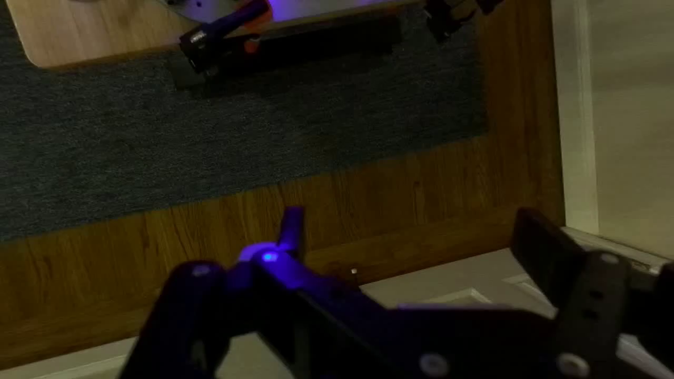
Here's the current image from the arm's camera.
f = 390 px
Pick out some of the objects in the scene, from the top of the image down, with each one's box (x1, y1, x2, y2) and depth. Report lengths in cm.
white door: [551, 0, 674, 259], 119.7 cm
dark gray rug: [0, 2, 485, 240], 110.5 cm

